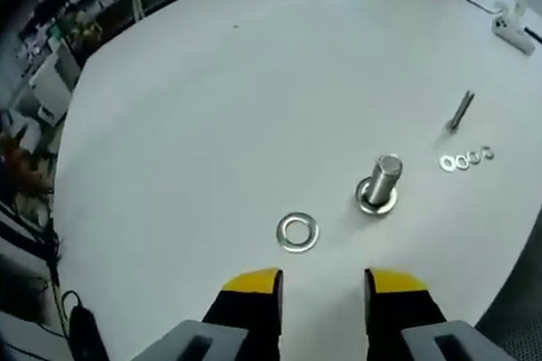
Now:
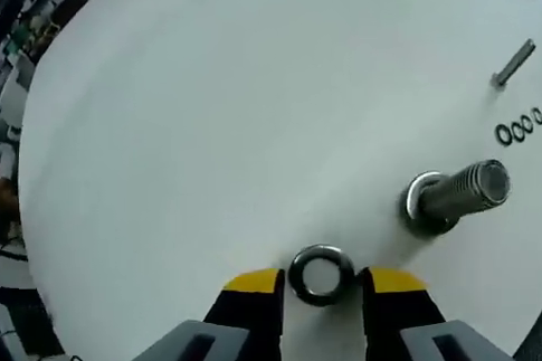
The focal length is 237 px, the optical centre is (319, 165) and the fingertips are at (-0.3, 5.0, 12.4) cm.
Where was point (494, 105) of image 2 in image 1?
[444, 144]
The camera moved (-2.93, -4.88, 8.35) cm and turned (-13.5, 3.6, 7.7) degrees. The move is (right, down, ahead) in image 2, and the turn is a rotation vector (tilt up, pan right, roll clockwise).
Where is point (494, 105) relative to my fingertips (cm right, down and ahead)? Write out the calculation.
Same point in image 1: (444, 144)
Lens distortion: too large to triangulate
Estimated depth ≈ 15.6 cm
Right of the camera ≈ 14.9 cm
Down from the camera ≈ -5.1 cm
Offset = (right, down, depth) - fingertips = (14.9, -5.1, 15.6) - (-0.3, 5.0, 12.4) = (15.2, -10.1, 3.2) cm
Would closing now pinch that exact spot? no
